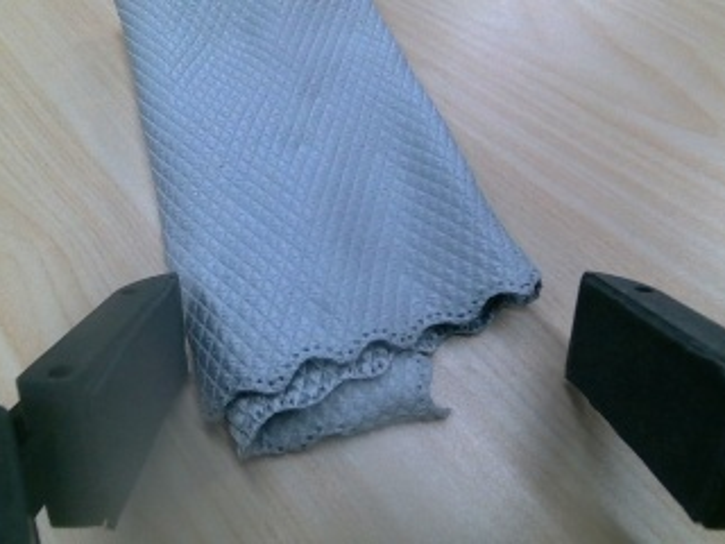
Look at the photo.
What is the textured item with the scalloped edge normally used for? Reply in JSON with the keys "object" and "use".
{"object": "cleaning cloth", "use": "wiping and cleaning surfaces"}
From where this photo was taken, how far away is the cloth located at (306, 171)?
Around 11 cm.
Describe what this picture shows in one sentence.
A folded blue-grey cloth with a diamond-textured pattern and a wavy edge lies on a light wood-grain surface between two dark gripper fingers.
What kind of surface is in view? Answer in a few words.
A light wood-grain surface
